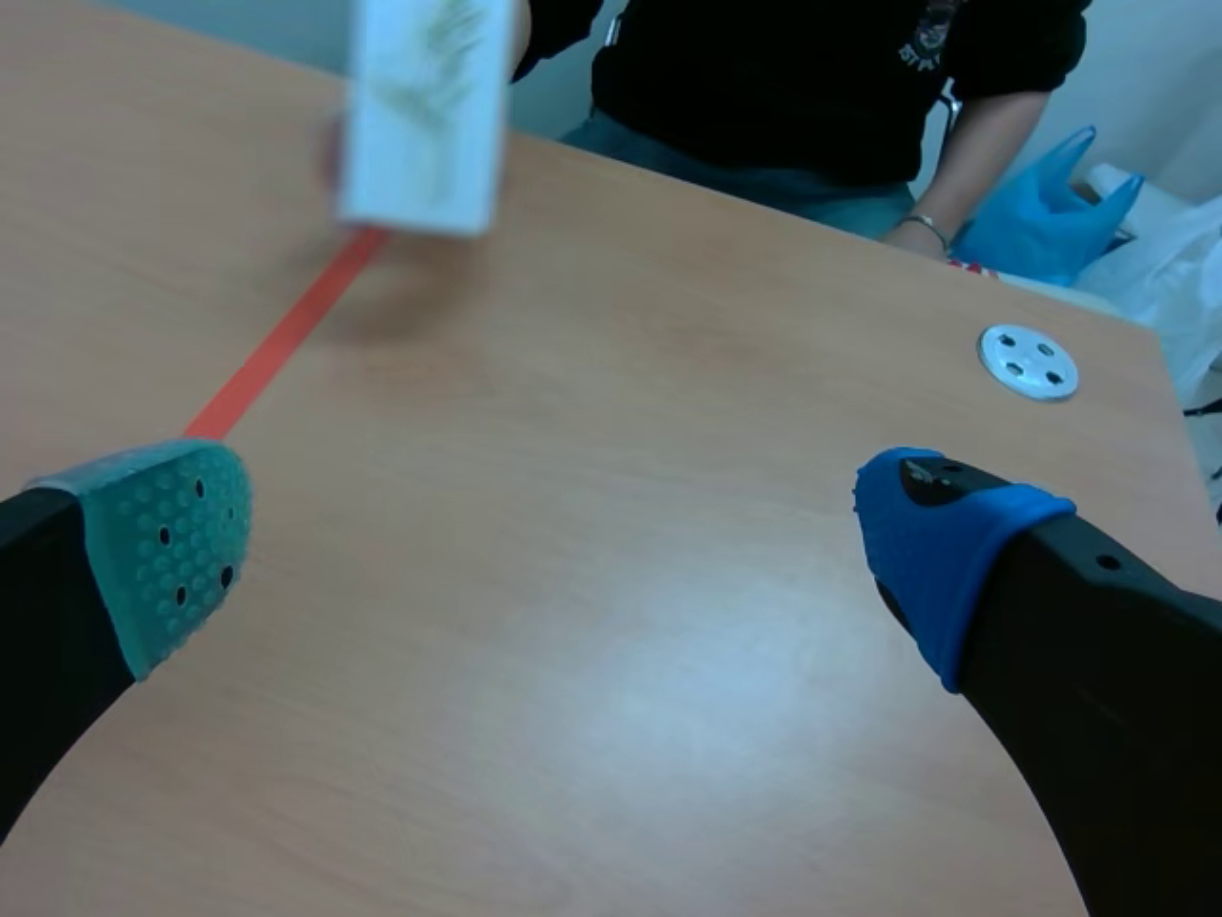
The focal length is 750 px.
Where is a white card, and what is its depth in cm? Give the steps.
Pixel: (430, 58)
Opposite edges: (350, 106), (502, 119)
Span in pixels = sqrt((502 - 350)^2 + (119 - 106)^2) = 153 px
True span: about 7.3 cm
Distance from the camera = focal length * true span / span in pixels = 750 * 7.3 / 153 = 35.8 cm
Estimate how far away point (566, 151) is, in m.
0.617
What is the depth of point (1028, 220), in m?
1.614
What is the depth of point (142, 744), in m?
0.297
